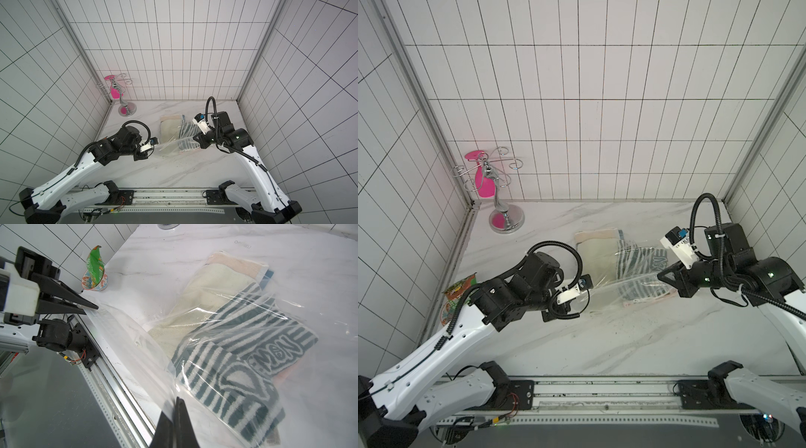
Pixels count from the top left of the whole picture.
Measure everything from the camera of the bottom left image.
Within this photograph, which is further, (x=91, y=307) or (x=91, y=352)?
(x=91, y=352)

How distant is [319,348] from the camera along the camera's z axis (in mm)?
285

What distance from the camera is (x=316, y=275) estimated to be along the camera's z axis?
0.341 m

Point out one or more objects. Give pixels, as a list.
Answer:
- towel (232, 347)

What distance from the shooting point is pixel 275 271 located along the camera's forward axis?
37.2cm

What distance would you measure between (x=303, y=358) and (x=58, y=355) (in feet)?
2.628

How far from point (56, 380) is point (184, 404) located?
0.615m

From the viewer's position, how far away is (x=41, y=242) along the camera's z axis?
1.571ft

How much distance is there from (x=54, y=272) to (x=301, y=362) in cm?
52.0

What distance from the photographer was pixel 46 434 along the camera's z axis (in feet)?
1.392

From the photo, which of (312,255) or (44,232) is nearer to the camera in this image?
(312,255)

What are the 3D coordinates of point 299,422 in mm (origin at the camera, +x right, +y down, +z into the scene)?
(257, 165, 257)

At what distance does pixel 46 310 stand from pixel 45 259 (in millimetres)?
73

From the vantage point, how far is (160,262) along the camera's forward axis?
51.1cm

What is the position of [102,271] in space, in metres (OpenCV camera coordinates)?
(-0.282, -0.238, 0.495)

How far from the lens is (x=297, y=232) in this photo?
1.303ft

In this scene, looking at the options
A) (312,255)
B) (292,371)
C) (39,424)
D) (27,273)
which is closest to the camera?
(27,273)

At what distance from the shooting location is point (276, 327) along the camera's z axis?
0.312 meters
